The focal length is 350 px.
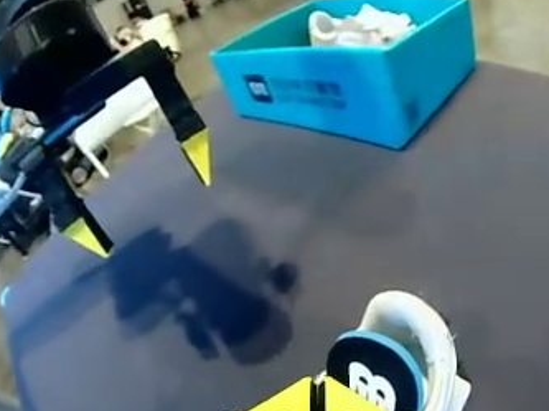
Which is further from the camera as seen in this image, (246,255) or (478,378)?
(246,255)

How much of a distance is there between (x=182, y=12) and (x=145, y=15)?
2.404 feet

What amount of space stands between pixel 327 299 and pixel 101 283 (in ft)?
1.168

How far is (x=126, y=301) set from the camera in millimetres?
426

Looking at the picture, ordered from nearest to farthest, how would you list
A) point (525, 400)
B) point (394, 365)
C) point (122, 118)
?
point (394, 365) < point (525, 400) < point (122, 118)

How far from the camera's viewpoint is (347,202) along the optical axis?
1.312ft

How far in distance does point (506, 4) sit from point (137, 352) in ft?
16.295

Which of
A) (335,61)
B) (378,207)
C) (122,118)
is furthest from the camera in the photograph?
(122,118)

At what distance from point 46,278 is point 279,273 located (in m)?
0.505

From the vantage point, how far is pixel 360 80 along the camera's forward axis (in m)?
0.399

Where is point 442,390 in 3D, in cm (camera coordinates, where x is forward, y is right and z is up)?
(14.8, 8.7, -9.6)

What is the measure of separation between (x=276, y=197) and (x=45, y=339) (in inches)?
17.21

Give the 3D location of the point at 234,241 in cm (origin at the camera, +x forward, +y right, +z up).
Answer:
(42.3, -4.9, -4.4)

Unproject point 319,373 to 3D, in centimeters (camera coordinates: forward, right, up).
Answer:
(26.6, 3.5, -14.1)

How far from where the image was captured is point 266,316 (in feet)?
1.084

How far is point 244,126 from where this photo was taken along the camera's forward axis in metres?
0.636

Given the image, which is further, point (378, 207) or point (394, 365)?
point (378, 207)

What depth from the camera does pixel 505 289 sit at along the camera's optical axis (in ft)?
0.822

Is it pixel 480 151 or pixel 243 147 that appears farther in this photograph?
pixel 243 147

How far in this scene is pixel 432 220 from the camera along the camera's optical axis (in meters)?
0.335

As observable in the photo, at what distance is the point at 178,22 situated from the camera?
20.112ft

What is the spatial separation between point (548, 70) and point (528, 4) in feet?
7.315

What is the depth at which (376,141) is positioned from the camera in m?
0.451
